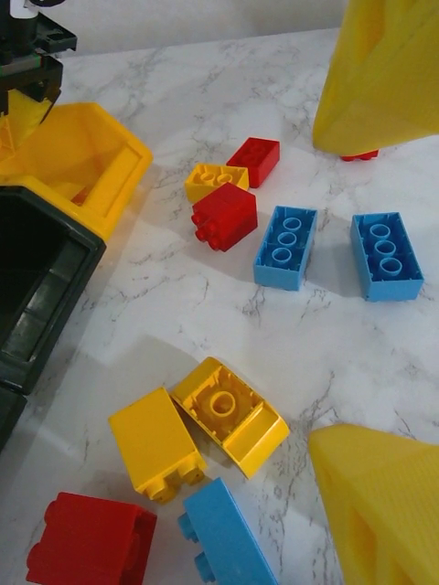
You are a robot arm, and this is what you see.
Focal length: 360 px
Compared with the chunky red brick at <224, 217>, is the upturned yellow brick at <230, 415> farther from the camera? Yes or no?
No.
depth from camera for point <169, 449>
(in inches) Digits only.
6.5
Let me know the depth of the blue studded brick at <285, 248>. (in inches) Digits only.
9.7
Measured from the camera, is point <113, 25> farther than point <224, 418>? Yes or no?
Yes.
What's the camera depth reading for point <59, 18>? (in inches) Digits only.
25.7
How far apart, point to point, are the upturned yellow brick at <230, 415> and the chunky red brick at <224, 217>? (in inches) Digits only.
5.6
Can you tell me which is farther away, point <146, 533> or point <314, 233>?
point <314, 233>
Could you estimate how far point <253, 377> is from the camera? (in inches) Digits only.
8.4
